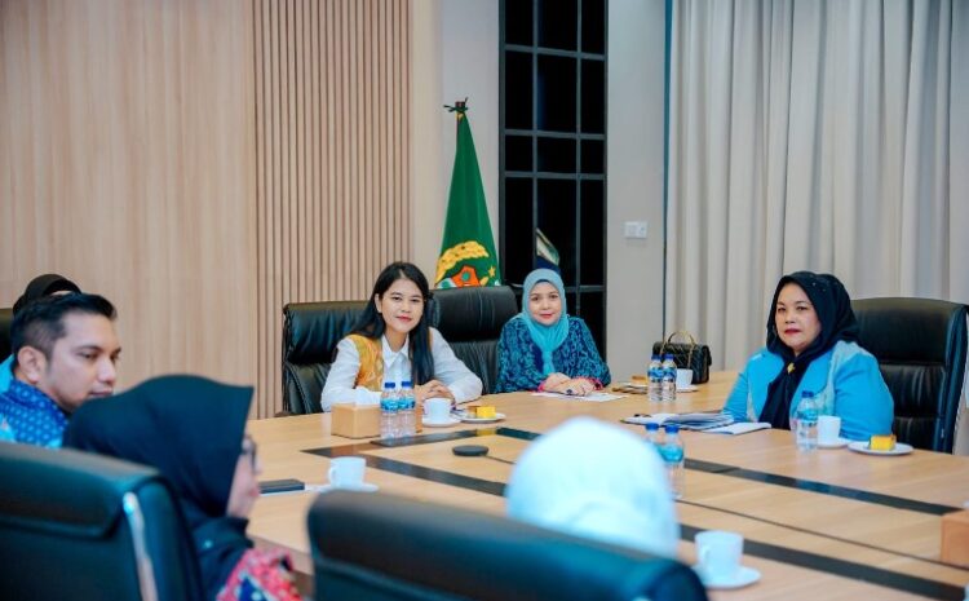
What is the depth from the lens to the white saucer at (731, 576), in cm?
201.0
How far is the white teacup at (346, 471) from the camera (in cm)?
275.0
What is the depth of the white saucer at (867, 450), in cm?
336.4
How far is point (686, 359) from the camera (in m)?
4.89
